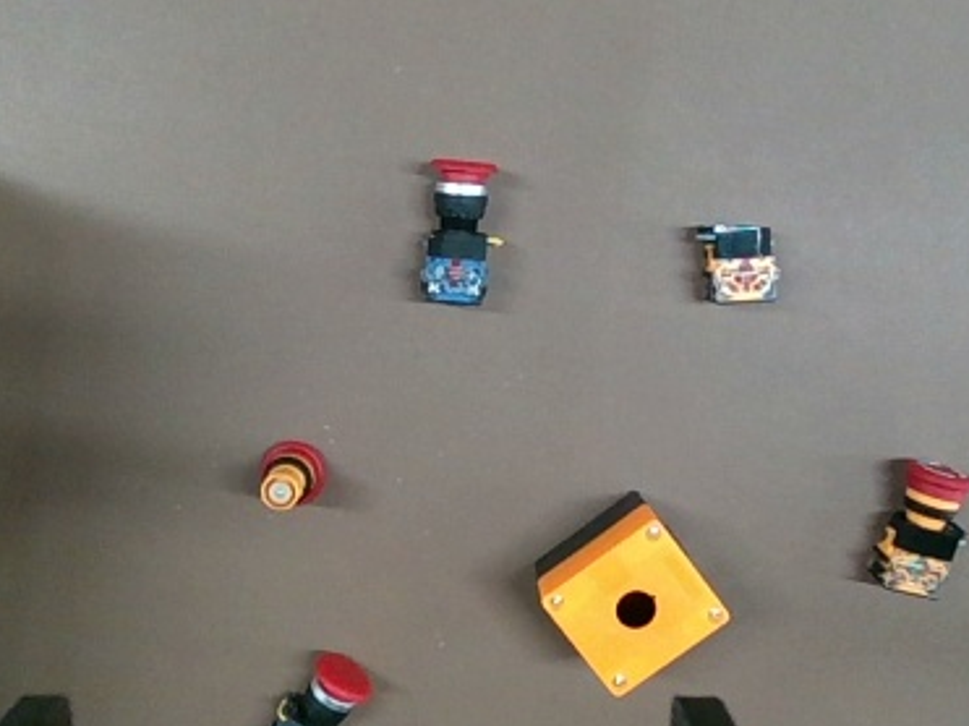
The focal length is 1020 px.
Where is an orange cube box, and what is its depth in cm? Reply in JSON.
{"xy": [620, 583], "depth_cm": 54.5}
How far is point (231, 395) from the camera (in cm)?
59.3
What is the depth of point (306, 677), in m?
0.620
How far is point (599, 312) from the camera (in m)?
0.584
